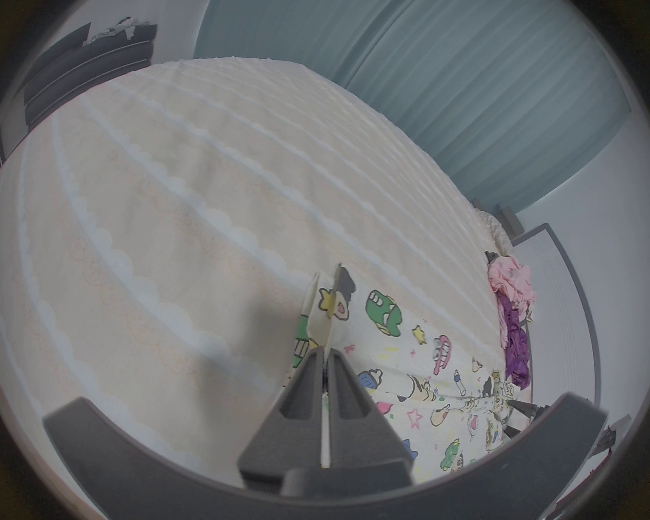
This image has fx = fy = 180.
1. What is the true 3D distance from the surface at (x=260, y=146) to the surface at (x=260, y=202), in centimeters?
9.9 centimeters
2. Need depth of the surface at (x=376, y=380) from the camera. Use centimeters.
11.8 centimeters
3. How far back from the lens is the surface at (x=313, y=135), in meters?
0.268 meters
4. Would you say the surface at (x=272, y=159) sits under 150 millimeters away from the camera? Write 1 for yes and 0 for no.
0
